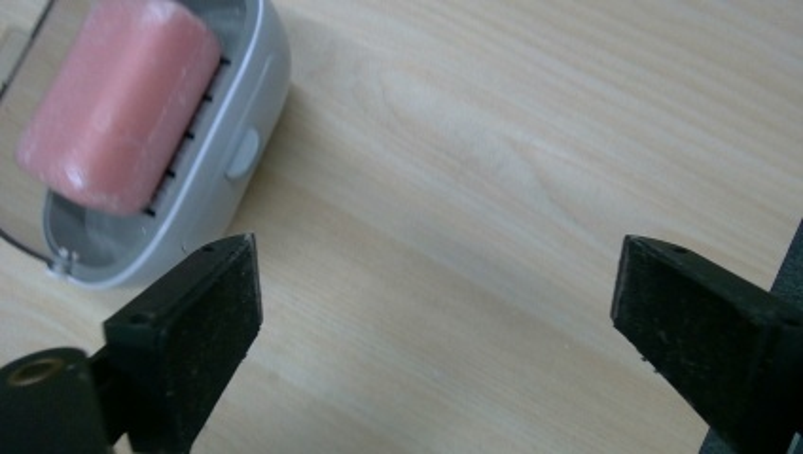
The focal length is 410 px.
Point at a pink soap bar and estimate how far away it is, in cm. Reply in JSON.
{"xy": [101, 137], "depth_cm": 14.2}
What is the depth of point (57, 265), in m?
0.147
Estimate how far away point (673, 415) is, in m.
0.188
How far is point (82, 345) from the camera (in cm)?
18.9
